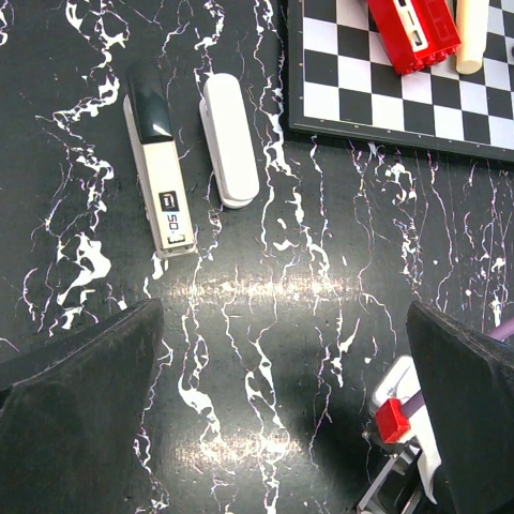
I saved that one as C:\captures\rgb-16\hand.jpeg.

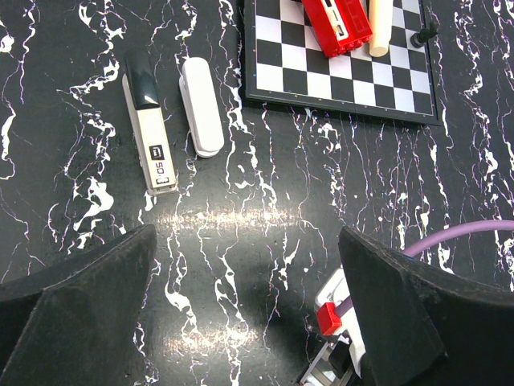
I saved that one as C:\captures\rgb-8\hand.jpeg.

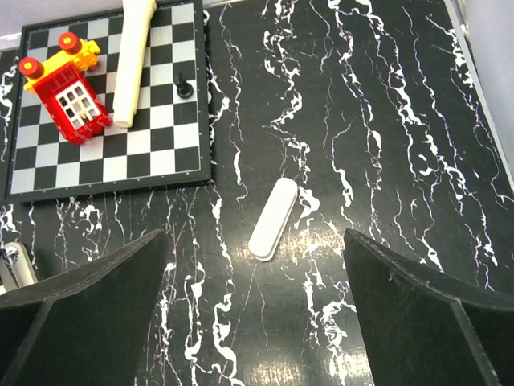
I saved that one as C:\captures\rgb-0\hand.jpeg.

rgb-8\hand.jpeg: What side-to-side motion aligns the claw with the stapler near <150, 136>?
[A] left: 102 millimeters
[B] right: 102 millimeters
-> [A] left: 102 millimeters
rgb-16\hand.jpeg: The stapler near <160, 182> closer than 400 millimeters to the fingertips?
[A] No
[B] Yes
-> [B] Yes
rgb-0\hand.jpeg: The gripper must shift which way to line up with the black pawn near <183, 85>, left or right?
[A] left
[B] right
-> [A] left
